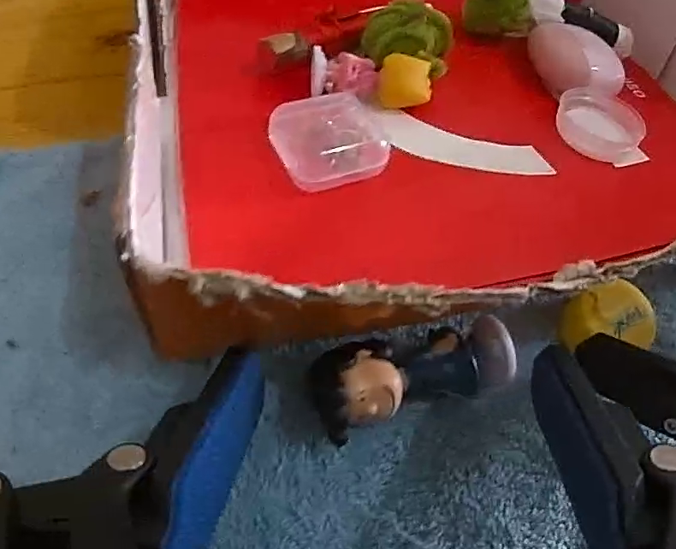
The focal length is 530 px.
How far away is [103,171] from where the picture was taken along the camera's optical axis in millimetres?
156

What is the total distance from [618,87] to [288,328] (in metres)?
0.18

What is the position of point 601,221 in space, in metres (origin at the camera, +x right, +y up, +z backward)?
(0.089, 0.017, -0.162)

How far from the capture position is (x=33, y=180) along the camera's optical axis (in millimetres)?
149

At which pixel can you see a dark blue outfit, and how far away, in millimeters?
(446, 371), 119 millimeters

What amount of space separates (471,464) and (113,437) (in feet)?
0.28

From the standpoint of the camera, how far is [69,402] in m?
0.12

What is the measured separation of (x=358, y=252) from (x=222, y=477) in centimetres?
7.3

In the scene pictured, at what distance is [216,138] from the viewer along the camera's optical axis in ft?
0.54

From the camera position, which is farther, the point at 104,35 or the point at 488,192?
the point at 104,35

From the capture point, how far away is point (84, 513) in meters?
0.07

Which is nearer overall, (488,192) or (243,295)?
(243,295)

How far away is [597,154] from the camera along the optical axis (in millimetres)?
179

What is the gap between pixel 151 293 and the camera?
3.63 inches

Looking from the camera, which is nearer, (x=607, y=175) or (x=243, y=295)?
(x=243, y=295)

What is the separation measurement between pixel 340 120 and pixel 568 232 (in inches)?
3.21

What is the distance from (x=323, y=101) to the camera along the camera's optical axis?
16.1cm

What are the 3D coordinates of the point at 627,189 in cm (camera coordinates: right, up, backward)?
(10.8, 3.0, -17.3)
